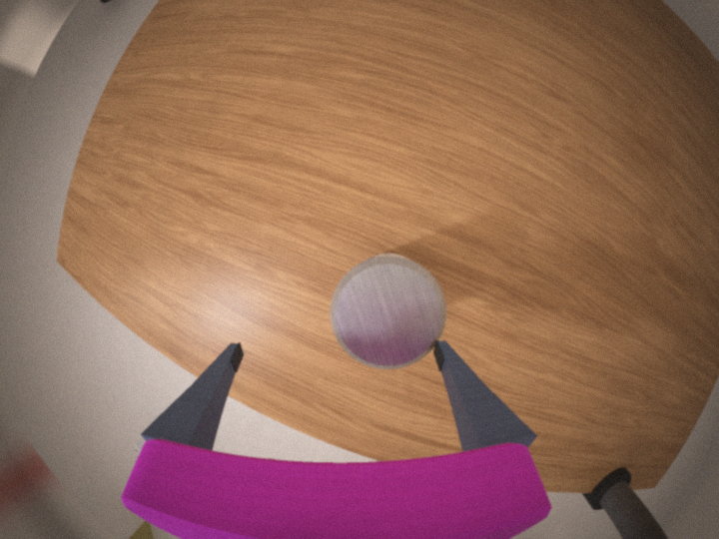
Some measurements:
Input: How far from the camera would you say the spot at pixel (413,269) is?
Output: about 0.152m
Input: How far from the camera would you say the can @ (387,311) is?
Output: about 0.154m
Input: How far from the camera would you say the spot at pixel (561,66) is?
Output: about 0.234m
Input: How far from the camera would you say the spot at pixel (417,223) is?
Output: about 0.269m
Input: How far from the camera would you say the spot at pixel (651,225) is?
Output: about 0.235m
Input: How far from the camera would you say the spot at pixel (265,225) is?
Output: about 0.284m
